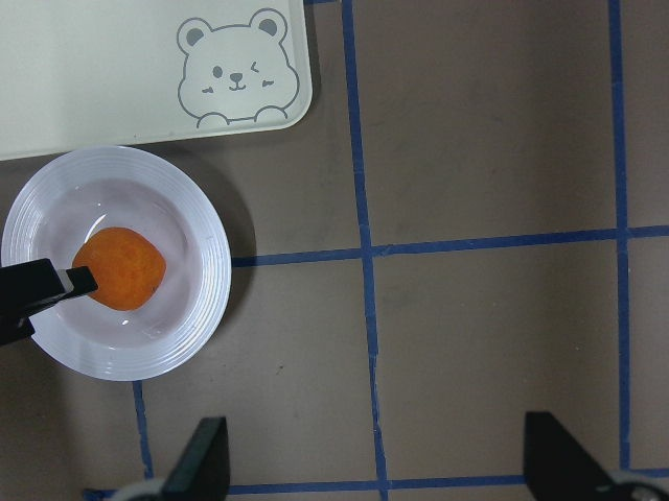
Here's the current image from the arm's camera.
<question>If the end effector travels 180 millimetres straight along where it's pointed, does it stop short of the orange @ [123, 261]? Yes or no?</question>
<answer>yes</answer>
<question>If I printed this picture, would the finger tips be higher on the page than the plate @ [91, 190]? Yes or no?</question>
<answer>no</answer>
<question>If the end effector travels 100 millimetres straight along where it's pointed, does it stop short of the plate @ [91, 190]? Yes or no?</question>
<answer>yes</answer>
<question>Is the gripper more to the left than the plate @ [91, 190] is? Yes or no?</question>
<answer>no</answer>
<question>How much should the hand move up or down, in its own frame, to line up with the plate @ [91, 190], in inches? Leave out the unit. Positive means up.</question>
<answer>3.2</answer>
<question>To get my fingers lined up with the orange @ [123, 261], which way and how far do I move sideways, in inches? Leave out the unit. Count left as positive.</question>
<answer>7.9</answer>
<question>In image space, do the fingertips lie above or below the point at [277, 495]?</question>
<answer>above</answer>
